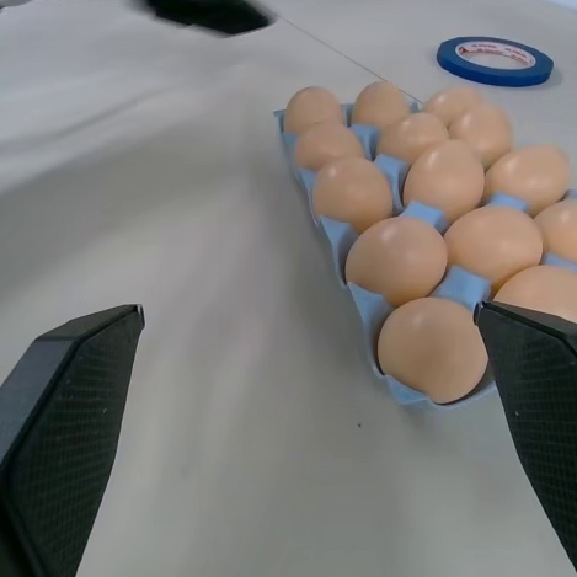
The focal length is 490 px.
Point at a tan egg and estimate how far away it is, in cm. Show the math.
Location: (432, 350)
Opposite edges: (388, 318), (482, 374)
Size in the image = sqrt((482 - 388)**2 + (374 - 318)**2) = 109 px
Real size ~ 4.2 cm
Distance from the camera = focal length * real size / size in the image = 490 * 4.2 / 109 = 18.9 cm
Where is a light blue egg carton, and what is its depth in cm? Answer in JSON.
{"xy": [459, 287], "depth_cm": 22.2}
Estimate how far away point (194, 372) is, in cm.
21.5
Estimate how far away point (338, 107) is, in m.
0.336
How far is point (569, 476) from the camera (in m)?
0.072
